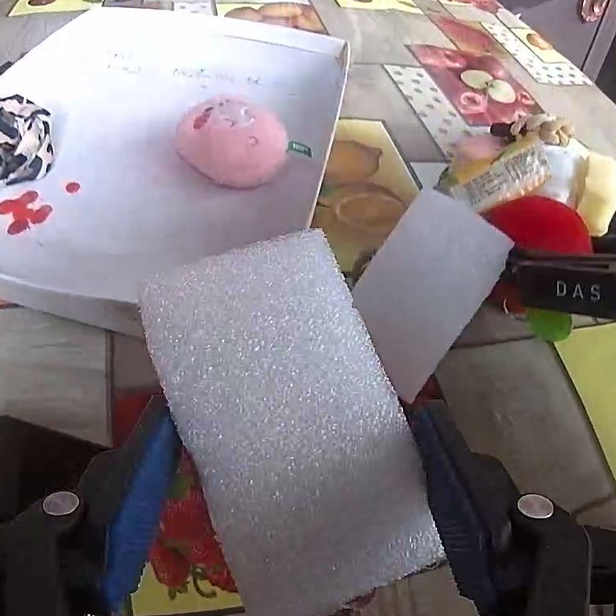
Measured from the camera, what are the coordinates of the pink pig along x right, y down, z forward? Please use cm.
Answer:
-3.7, -8.7, 27.9
